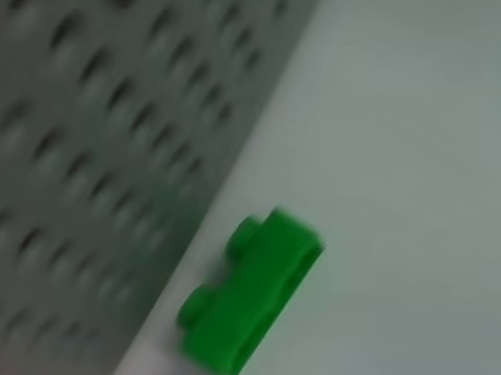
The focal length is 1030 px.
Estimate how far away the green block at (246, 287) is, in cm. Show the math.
Actual size: about 3.1 cm
Endpoints: (197, 360), (294, 218)
Apparent size = sqrt((294 - 197)^2 + (360 - 218)^2) = 172 px
Depth = focal length * actual size / apparent size = 1030 * 3.1 / 172 = 18.6 cm
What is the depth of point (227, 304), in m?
0.19
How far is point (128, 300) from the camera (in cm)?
17.0
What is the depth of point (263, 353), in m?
0.20
